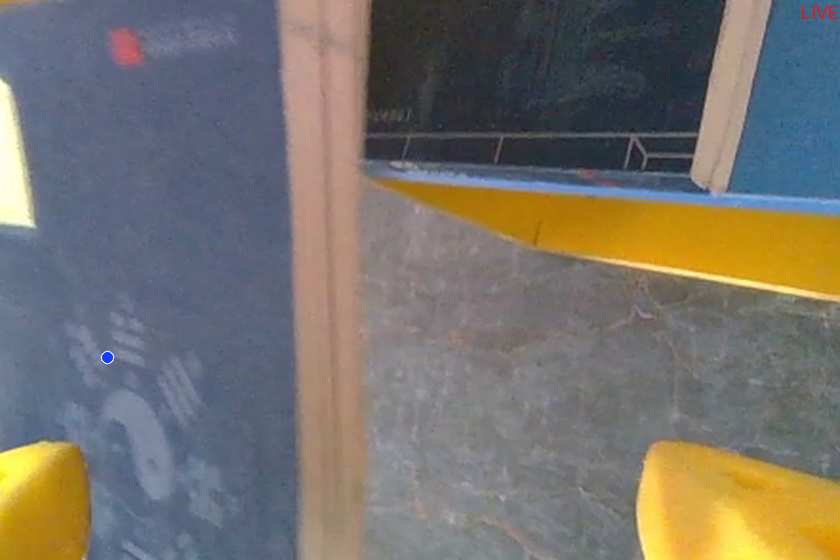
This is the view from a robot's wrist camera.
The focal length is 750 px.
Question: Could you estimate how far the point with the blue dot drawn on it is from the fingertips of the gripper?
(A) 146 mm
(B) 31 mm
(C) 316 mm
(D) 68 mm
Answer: D

